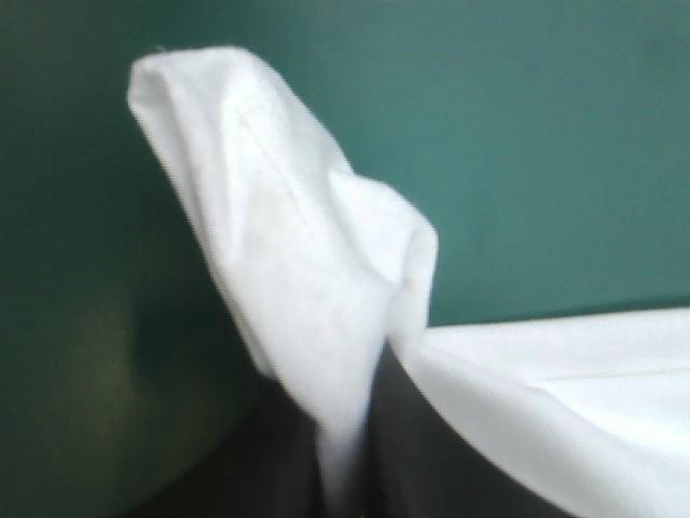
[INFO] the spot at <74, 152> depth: 0.122 metres
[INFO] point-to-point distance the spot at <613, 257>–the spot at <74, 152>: 0.127 metres
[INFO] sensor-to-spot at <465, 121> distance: 0.123 metres
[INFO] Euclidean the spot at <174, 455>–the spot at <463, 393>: 0.071 metres
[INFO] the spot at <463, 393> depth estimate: 0.128 metres
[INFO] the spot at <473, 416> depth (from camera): 0.129 metres
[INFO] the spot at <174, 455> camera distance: 0.129 metres
